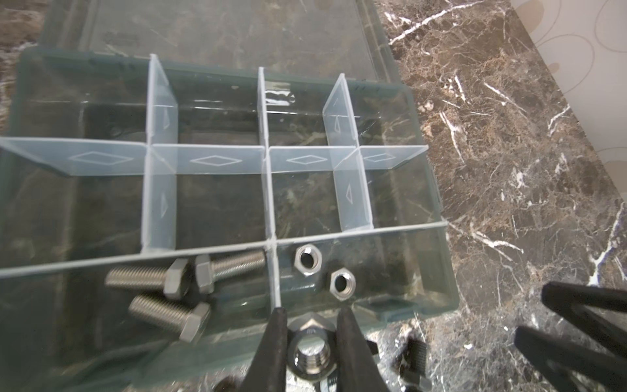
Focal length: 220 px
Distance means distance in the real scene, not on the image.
Q: Kindly provide the distance between point (89, 113) and point (283, 338).
A: 9.0 inches.
Q: Work out how far point (305, 252) is from the camera's viewpoint.
A: 7.6 inches.
Q: How far away does point (430, 258) sit from the point where this was shot?
A: 8.0 inches.
Q: I want to know how far point (341, 154) is from the camera.
A: 7.2 inches.
Q: Less than 5 inches from the camera: is that where point (283, 338) is?
A: Yes.
Q: How far does point (89, 113) lie from the point of view of this shot?
A: 7.1 inches.
Q: How far from point (400, 257) is point (320, 117)?
A: 6.4 inches.
